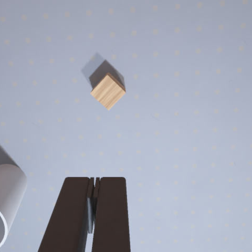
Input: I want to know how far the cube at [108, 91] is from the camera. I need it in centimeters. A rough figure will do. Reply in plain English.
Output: From the viewpoint of this photo, the cube at [108, 91] is 31 centimeters away.
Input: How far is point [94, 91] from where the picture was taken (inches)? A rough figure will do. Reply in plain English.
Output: The range from the camera to point [94, 91] is 12 inches.
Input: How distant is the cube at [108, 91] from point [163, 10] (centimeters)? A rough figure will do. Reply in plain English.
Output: As the crow flies, point [163, 10] to the cube at [108, 91] is 12 centimeters.
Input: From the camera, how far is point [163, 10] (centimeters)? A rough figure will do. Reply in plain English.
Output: Point [163, 10] appears at a camera distance of 31 centimeters.
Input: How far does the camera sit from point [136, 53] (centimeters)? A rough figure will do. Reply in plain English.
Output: Seen from the camera, point [136, 53] lies at a depth of 33 centimeters.
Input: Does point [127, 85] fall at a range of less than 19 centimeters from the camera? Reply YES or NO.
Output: NO.
